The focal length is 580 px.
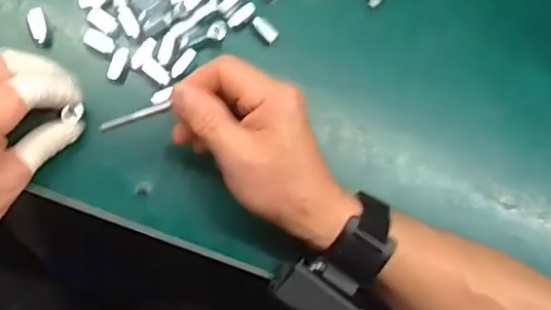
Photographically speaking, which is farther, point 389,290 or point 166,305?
point 166,305

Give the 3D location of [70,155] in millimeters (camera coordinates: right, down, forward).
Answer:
(-143, 0, 409)

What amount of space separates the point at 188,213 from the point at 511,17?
0.303 m

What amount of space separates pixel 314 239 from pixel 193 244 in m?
0.096

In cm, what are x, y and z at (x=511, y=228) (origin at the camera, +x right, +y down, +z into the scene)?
(18.4, 5.7, 45.5)

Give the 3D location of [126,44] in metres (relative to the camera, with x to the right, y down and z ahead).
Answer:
(-0.108, -0.080, 0.422)

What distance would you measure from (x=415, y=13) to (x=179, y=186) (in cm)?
22.8

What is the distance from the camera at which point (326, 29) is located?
1.481 ft

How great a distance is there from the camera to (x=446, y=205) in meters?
0.449

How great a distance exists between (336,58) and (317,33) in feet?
0.077

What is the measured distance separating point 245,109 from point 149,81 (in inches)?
3.89

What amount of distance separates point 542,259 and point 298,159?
224 mm

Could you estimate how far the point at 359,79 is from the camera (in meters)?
0.453

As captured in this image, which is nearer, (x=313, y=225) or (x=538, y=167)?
(x=313, y=225)

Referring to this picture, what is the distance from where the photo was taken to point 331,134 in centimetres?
44.7

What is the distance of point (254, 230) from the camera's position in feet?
1.385

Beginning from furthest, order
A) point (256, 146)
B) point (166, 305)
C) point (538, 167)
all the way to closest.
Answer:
point (166, 305) → point (538, 167) → point (256, 146)

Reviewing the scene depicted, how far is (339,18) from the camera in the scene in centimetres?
45.3

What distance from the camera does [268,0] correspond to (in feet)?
1.454

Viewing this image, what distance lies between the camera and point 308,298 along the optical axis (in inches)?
15.32

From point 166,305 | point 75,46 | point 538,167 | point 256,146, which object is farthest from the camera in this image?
point 166,305

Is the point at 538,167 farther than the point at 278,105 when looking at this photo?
Yes

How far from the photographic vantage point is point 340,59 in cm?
45.2
